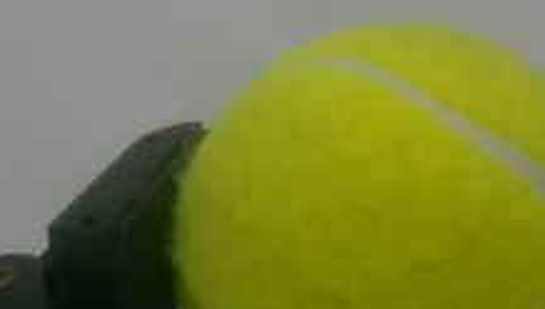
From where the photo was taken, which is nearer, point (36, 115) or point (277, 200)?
point (277, 200)

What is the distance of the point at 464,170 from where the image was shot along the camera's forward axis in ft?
0.197

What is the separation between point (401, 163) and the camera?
0.202ft

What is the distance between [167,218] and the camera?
0.264 feet

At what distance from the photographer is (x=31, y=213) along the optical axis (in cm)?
13.5

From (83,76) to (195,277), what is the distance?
0.311 ft

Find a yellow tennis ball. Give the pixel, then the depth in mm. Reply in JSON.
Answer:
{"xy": [404, 228], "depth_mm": 61}

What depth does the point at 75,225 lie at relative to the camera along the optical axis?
2.70 inches

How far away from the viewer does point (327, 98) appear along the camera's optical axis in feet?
0.221

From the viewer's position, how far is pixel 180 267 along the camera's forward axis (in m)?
0.078

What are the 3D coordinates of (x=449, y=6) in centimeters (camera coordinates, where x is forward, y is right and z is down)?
(15.8, 5.4, -4.5)

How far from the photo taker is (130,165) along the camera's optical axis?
0.083 meters

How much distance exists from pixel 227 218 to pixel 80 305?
20 millimetres

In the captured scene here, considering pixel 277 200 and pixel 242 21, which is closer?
pixel 277 200

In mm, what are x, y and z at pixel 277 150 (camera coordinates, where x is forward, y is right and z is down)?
(68, 1, -1)

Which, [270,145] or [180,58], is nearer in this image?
[270,145]

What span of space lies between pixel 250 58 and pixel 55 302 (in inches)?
3.82

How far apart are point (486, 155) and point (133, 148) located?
0.177ft
